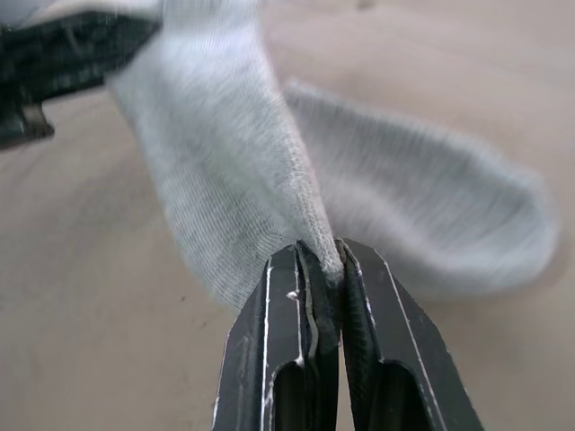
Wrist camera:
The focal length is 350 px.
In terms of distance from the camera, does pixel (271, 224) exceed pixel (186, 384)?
No
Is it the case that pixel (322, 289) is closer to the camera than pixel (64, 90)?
Yes
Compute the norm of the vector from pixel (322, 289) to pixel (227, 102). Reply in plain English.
It comes to 7.1 centimeters.
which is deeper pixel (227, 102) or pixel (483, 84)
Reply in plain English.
Pixel (483, 84), by depth.
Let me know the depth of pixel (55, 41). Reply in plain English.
The depth is 15.2 centimeters.
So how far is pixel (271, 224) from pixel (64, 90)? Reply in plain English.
They're about 13.4 centimeters apart.
